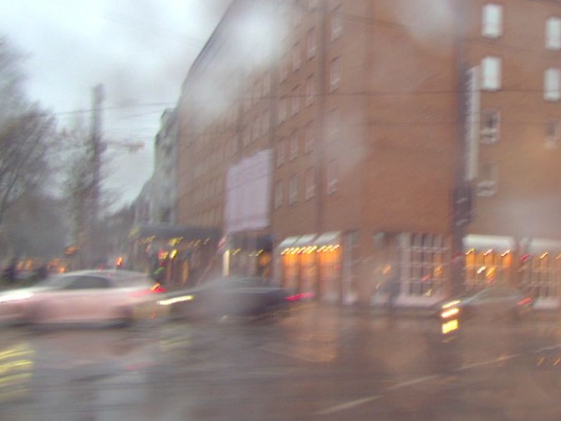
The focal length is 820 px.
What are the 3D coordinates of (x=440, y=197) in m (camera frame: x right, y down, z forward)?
(8.52, -0.63, 43.30)

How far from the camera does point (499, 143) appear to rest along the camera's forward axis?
44.7 meters

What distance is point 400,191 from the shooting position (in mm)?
42311

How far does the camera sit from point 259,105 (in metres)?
63.4

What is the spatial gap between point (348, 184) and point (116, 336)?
23350 millimetres

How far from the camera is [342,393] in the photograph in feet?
30.9

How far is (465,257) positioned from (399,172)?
19.4 feet

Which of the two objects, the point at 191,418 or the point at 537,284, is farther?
the point at 537,284

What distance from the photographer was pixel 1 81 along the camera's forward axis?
61084 mm

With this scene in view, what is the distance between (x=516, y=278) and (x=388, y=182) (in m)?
9.46

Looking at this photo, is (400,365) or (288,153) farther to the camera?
(288,153)

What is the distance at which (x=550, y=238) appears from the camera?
45.5m

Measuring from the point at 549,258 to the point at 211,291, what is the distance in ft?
88.3

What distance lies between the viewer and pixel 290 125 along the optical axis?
54793 mm

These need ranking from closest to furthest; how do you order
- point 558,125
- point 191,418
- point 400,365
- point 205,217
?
point 191,418 → point 400,365 → point 558,125 → point 205,217

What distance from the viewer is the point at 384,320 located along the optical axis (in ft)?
141

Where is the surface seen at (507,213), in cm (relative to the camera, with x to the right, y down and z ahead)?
(1262, 14, 4475)

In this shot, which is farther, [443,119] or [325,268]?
[325,268]

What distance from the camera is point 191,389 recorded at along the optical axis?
377 inches

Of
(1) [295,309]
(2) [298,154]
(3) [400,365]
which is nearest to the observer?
(3) [400,365]

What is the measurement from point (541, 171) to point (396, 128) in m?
9.43

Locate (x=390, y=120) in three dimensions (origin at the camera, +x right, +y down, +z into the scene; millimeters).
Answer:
(5709, -4423, 42212)

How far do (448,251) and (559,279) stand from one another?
780 centimetres
